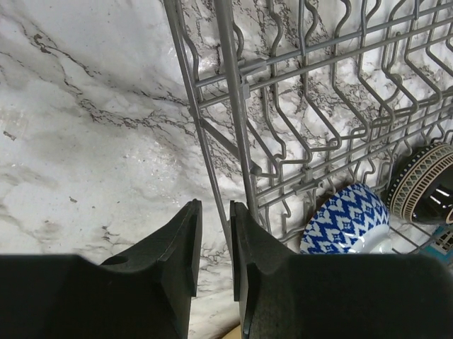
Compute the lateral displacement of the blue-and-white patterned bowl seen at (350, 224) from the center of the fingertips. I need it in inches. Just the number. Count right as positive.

+5.2

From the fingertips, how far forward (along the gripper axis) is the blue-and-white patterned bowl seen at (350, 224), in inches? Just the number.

2.4

